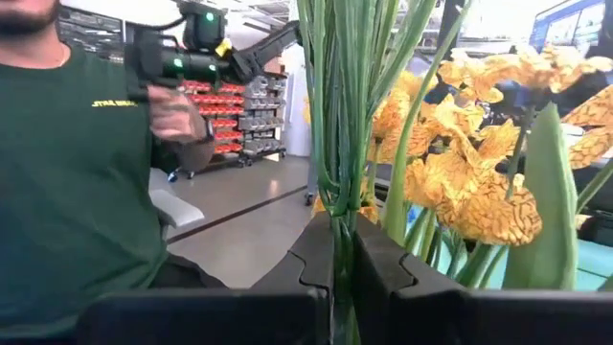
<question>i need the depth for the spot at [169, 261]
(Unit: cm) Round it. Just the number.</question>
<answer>72</answer>
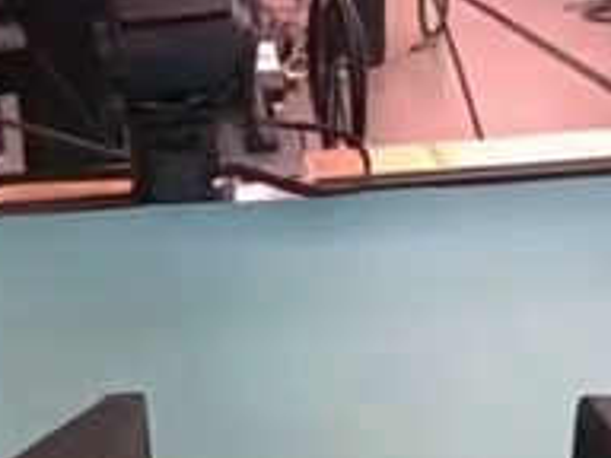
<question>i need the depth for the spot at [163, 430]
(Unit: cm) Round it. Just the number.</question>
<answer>44</answer>
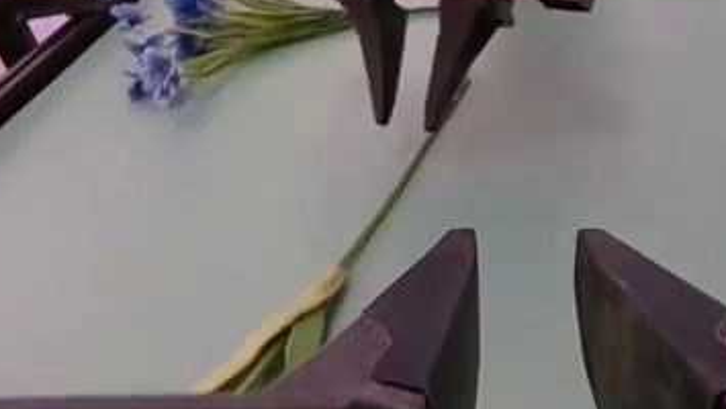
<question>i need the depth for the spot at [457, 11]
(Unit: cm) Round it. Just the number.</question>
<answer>32</answer>
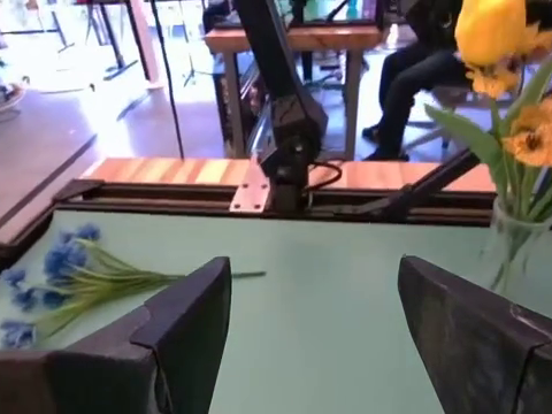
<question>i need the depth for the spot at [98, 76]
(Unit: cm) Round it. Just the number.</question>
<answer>380</answer>
